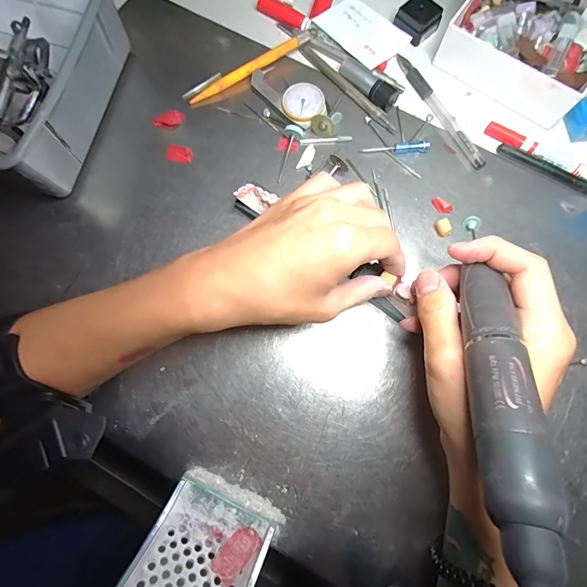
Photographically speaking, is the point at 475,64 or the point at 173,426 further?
the point at 475,64

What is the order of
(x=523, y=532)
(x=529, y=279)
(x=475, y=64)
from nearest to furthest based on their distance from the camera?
(x=523, y=532), (x=529, y=279), (x=475, y=64)

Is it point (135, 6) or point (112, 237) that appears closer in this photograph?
point (112, 237)

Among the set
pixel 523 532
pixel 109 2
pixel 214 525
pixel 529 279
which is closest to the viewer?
pixel 523 532

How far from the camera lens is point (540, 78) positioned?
0.941 feet

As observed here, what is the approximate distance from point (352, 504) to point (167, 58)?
414mm

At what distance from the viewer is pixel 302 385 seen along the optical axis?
261mm

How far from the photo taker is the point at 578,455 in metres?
0.250

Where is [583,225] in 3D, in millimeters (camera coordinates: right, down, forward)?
(244, -57, 290)

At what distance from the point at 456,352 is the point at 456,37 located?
294mm

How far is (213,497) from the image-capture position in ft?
0.792

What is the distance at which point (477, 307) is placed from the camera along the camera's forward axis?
17.8 cm

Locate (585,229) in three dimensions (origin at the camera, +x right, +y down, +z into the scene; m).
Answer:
(0.245, -0.053, 0.289)

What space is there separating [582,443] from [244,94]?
39.9 cm

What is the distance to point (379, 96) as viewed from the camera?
306mm

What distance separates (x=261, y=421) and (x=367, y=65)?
324 mm

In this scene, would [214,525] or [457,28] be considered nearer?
[214,525]

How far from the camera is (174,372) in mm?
265

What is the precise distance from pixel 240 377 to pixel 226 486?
7.7 centimetres

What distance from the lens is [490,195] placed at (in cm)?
29.7

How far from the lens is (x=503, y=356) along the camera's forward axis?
0.153 metres

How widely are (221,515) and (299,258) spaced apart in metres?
0.188

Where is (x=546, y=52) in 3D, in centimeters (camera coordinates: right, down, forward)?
(22.0, -21.0, 30.0)
